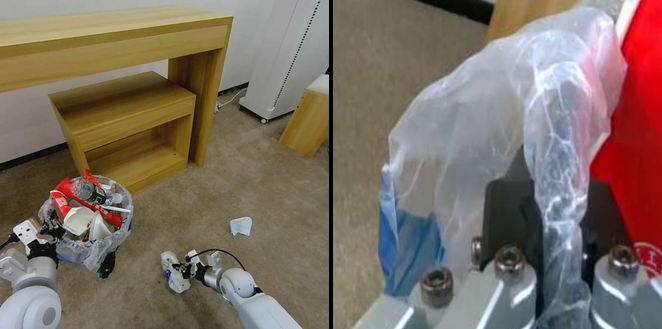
1. Which sits further from the lens, the spot at pixel (x=587, y=247) or the spot at pixel (x=639, y=35)?
a: the spot at pixel (x=639, y=35)
b: the spot at pixel (x=587, y=247)
a: the spot at pixel (x=639, y=35)
2. Need to know the nearer one: the spot at pixel (x=598, y=286) or the spot at pixel (x=417, y=24).
a: the spot at pixel (x=417, y=24)
b: the spot at pixel (x=598, y=286)
b: the spot at pixel (x=598, y=286)
3. Compute the depth of the spot at pixel (x=569, y=122) in camera coordinates.
a: 4.4 in
b: 9.0 in
a: 4.4 in
4. Which one is more in the foreground, the spot at pixel (x=433, y=318) or the spot at pixel (x=358, y=120)?
a: the spot at pixel (x=358, y=120)
b: the spot at pixel (x=433, y=318)
b: the spot at pixel (x=433, y=318)
5. Distance, the spot at pixel (x=417, y=24) to the spot at pixel (x=639, y=35)?
a: 70.2 in
b: 34.2 in
b: 34.2 in
